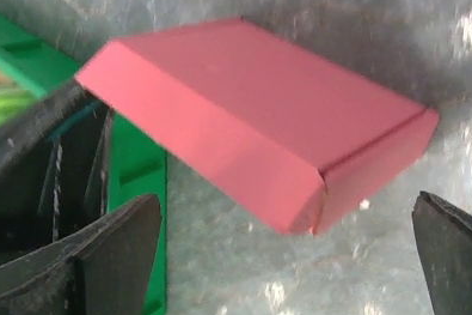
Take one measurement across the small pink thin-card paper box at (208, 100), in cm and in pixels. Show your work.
Actual size ~ 13.6 cm
Edge pixels: (102, 49), (383, 184)
Size in pixels = sqrt((383 - 102)**2 + (184 - 49)**2) = 312 px
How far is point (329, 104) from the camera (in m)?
0.193
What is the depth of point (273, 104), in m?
0.185
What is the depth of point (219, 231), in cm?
34.5
